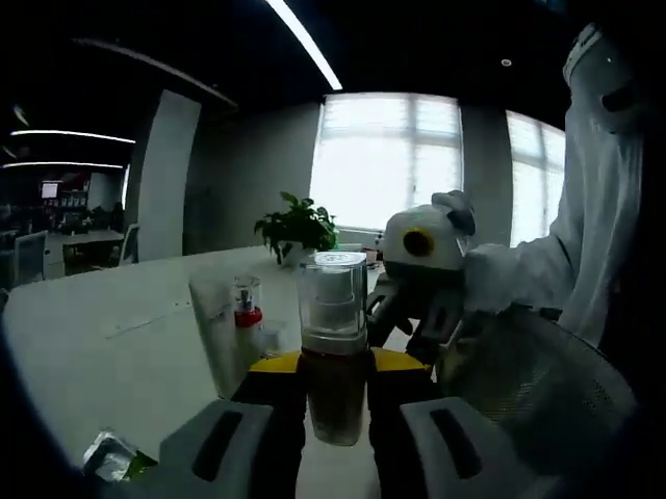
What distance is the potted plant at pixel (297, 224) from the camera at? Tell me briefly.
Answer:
About 3.2 feet.
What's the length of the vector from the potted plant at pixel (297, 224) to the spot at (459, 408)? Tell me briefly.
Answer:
About 3.2 feet apart.
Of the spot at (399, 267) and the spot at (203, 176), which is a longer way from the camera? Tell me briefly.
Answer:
The spot at (203, 176) is farther.
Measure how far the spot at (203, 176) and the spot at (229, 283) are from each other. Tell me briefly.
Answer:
Roughly 12.3 feet in a straight line.
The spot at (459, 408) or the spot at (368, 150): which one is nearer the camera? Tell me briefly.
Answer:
It's the spot at (459, 408).
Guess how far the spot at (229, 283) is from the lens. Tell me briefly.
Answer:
Roughly 0.7 feet.
